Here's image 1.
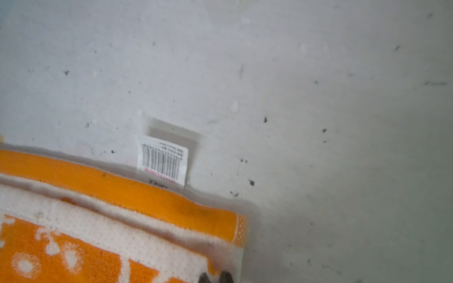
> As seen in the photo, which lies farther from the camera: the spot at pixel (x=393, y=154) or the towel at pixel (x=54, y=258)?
towel at pixel (x=54, y=258)
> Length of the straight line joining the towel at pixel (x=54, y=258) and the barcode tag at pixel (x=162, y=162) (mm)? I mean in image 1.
90
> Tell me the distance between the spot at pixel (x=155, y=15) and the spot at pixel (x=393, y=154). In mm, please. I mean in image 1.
129
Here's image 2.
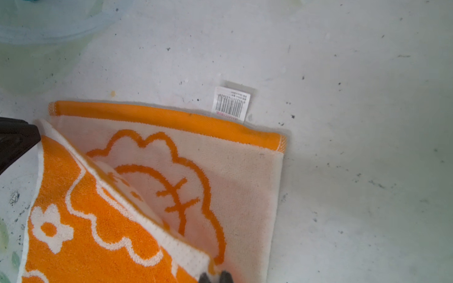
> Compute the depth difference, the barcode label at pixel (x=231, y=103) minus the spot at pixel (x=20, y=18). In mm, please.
-64
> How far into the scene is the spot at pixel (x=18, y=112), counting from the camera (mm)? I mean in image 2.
232
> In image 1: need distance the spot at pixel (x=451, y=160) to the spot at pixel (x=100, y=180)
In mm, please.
163
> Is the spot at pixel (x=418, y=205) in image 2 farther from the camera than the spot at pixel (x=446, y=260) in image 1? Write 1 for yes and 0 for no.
1
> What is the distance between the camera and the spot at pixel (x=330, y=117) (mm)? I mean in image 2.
163
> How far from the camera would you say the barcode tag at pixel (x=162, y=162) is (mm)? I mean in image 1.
111
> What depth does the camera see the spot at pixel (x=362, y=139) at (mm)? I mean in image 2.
157
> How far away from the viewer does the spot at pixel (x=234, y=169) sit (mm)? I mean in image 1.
103
